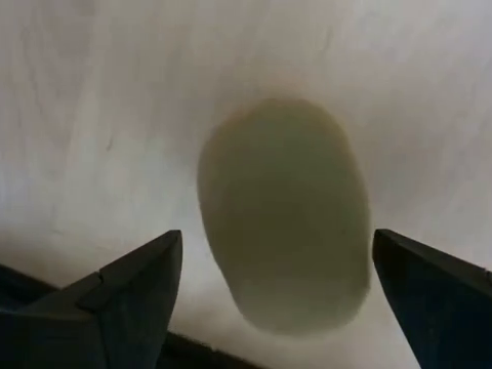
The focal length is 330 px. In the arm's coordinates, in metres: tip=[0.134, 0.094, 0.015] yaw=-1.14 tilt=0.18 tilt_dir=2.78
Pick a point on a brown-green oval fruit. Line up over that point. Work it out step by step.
Brown-green oval fruit: at (282, 194)
Where the gripper would land: (277, 235)
Error right in the picture ~ 0.001 m
Error up in the picture ~ 0.012 m
Picture right, in the arm's axes = (cos(yaw), sin(yaw)) = (cos(-1.14), sin(-1.14)) = (0.418, -0.909)
Picture up, in the arm's axes = (-sin(yaw), cos(yaw)) = (0.909, 0.418)
Move = error right * picture right + error up * picture up = 0.001 * (0.418, -0.909) + 0.012 * (0.909, 0.418) = (0.011, 0.004) m
Target = tip + move = (0.134, 0.094) + (0.011, 0.004) = (0.145, 0.098) m
Distance to move = sqrt(0.011**2 + 0.004**2) = 0.012 m
Lined up before moving (within 0.02 m)? 0.012 < 0.02, so yes
